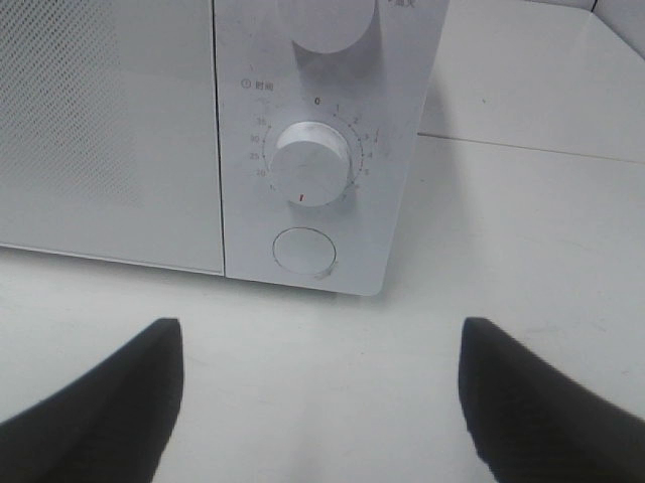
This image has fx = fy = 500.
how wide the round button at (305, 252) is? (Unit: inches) around 1.4 in
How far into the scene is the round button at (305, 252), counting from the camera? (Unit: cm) around 27.9 cm
